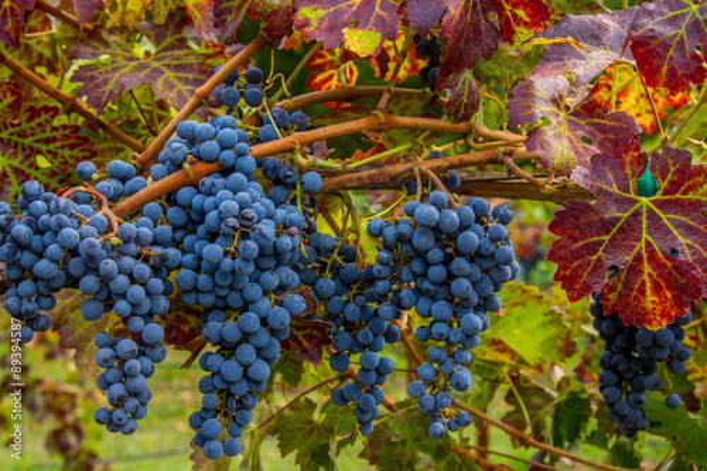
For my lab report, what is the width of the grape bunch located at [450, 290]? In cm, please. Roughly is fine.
7 cm
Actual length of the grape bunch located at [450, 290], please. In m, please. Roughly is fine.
0.16 m
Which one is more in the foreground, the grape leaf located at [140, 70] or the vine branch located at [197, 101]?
The vine branch
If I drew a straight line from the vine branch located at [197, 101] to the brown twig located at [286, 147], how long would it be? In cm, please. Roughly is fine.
8 cm
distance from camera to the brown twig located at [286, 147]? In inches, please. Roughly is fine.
25 in
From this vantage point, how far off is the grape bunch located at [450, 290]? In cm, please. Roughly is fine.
62 cm
